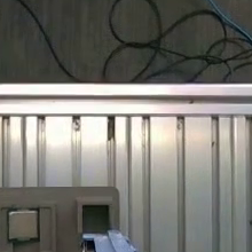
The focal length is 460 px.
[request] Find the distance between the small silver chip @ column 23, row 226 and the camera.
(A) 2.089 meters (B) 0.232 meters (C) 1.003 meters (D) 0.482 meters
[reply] (D) 0.482 meters
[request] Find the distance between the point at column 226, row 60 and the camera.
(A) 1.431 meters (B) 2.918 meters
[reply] (A) 1.431 meters
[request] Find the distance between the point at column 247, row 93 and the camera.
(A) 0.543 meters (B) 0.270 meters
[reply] (A) 0.543 meters
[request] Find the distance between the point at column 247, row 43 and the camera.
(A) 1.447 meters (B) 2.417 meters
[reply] (A) 1.447 meters
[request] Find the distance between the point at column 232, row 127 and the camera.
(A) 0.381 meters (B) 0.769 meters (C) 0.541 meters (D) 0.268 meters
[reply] (C) 0.541 meters
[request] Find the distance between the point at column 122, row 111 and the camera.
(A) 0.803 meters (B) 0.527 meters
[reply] (B) 0.527 meters
